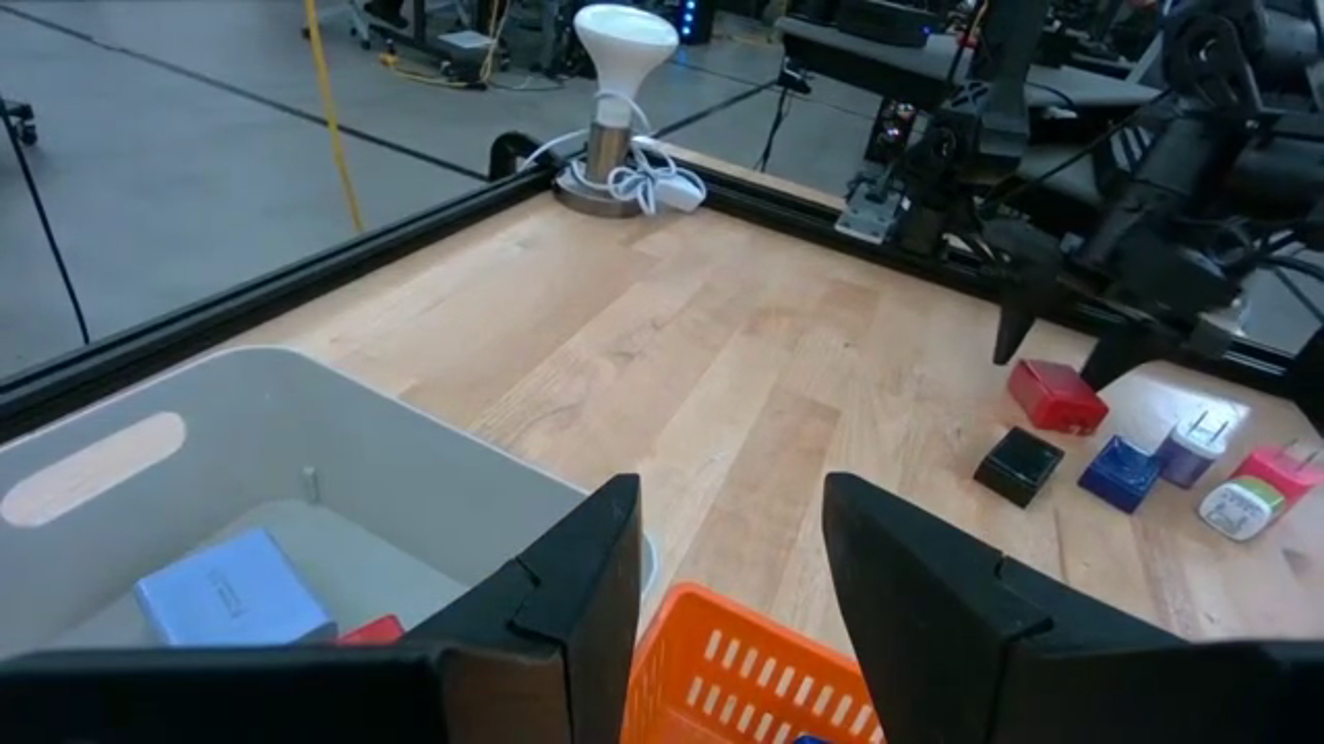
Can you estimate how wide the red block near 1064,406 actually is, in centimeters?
Roughly 6.6 centimeters
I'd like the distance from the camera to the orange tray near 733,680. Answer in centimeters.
Roughly 24.4 centimeters
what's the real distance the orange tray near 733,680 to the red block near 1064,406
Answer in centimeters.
Roughly 35.1 centimeters
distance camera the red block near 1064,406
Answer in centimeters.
Roughly 46.8 centimeters
